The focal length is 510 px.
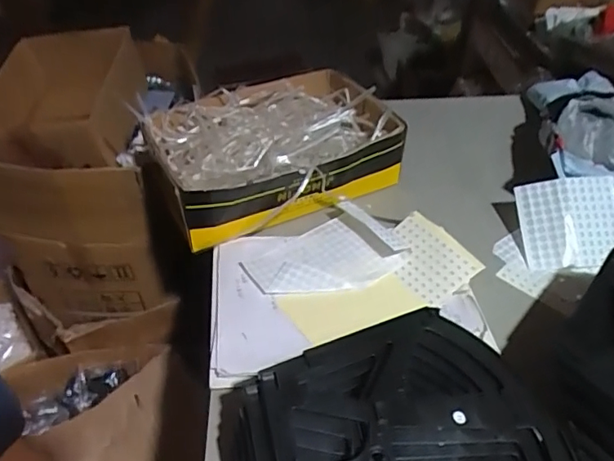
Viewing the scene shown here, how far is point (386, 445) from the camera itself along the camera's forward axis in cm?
44.4

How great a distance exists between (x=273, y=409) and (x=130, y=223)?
0.52 metres

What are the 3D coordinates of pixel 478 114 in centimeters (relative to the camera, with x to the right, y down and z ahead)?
(30.8, -21.0, 94.4)

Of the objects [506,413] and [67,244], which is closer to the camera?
[506,413]

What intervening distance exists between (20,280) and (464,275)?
92.5 centimetres

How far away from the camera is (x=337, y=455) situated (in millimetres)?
437

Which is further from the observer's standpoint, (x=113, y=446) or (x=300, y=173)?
(x=113, y=446)

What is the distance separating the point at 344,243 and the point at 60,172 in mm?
484

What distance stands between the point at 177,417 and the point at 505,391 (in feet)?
2.41

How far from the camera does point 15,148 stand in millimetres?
909

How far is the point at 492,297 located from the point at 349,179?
0.825 ft

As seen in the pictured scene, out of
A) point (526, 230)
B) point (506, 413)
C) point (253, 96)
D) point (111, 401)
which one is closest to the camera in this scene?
point (506, 413)

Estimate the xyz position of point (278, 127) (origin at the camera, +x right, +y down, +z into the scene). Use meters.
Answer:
(-0.044, -0.156, 0.771)

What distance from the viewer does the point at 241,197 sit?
26.38 inches

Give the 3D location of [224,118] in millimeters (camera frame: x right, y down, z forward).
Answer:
(-130, -176, 801)

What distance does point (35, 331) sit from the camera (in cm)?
121.0

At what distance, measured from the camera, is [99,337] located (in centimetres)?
105.9

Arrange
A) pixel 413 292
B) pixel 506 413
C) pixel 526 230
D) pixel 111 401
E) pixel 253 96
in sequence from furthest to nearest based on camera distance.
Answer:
pixel 111 401, pixel 253 96, pixel 526 230, pixel 413 292, pixel 506 413

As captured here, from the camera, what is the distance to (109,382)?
1.07 metres

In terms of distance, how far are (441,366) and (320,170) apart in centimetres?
30.4

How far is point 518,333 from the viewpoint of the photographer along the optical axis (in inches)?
24.19

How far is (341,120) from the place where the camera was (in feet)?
2.57

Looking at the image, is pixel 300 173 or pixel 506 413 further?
pixel 300 173
